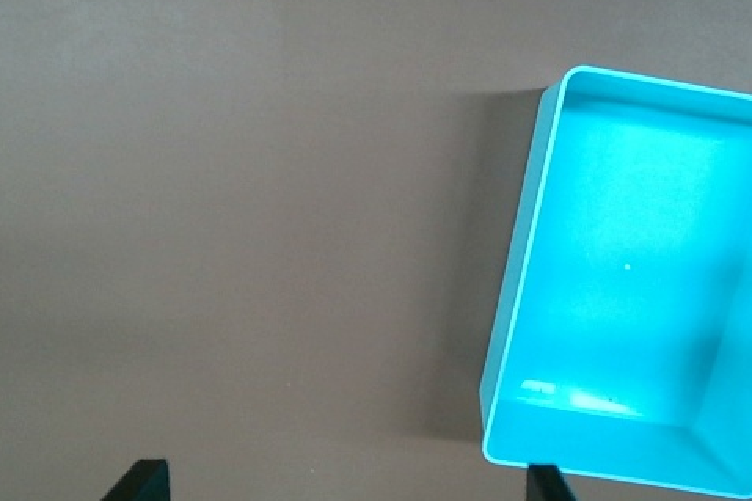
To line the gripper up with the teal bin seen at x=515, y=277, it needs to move 0.106 meters right.
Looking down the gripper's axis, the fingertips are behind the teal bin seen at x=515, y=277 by 0.304 meters.
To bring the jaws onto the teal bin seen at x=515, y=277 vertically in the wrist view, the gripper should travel 0.008 meters up.
